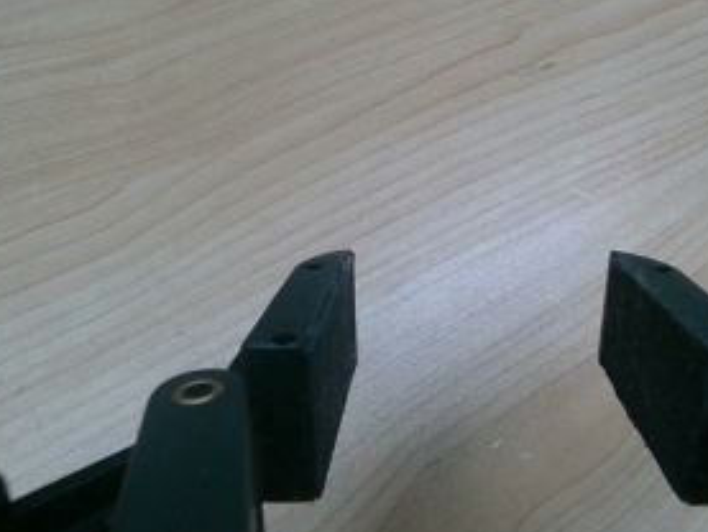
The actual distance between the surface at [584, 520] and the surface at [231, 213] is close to 0.127 m.
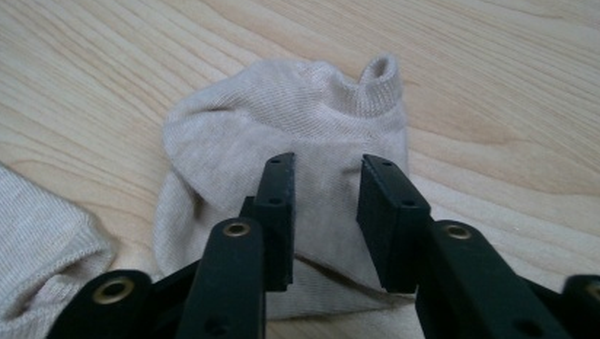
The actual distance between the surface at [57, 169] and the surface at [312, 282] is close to 0.103 m.
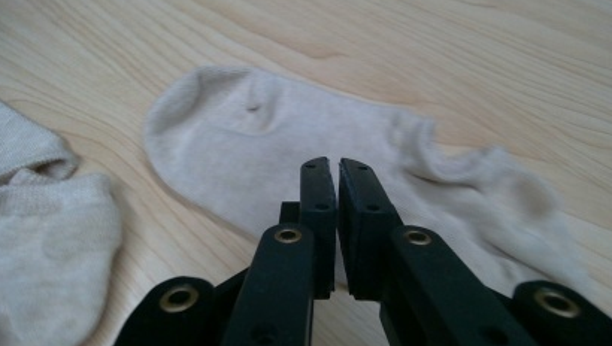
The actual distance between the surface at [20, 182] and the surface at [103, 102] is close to 0.053 m.
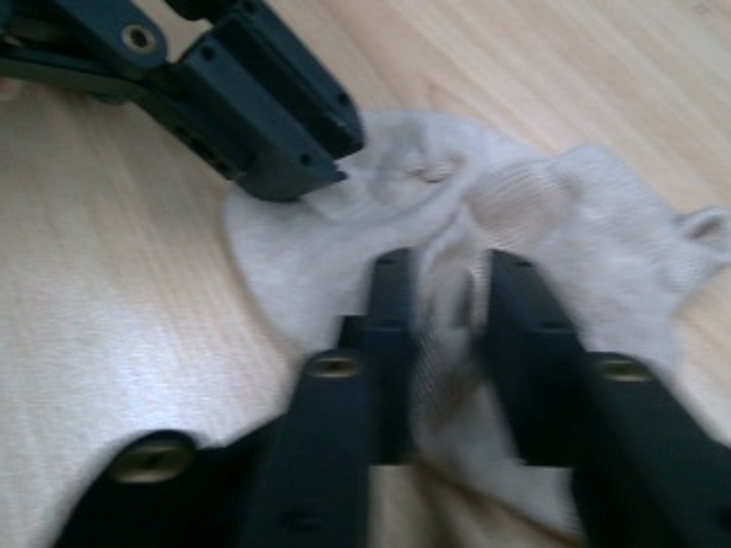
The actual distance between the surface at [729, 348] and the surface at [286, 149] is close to 0.112 m.
